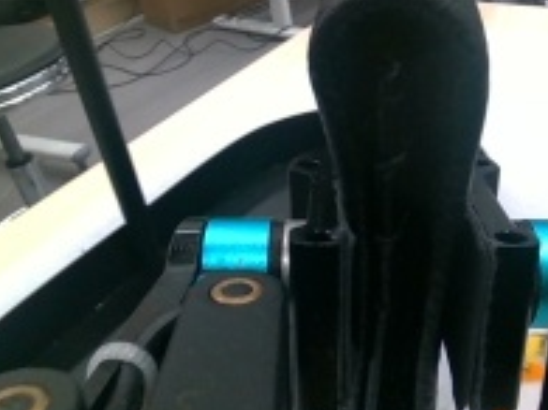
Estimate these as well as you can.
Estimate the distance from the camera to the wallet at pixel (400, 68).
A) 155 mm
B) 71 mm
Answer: B) 71 mm
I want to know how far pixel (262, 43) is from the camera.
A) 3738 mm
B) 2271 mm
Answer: B) 2271 mm
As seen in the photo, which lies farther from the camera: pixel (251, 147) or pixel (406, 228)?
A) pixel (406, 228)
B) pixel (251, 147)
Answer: B) pixel (251, 147)
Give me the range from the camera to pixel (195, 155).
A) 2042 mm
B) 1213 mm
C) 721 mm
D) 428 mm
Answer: D) 428 mm
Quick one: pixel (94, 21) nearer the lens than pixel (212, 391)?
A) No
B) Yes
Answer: A) No
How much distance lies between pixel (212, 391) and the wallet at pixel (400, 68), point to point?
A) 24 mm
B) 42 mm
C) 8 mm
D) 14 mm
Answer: B) 42 mm
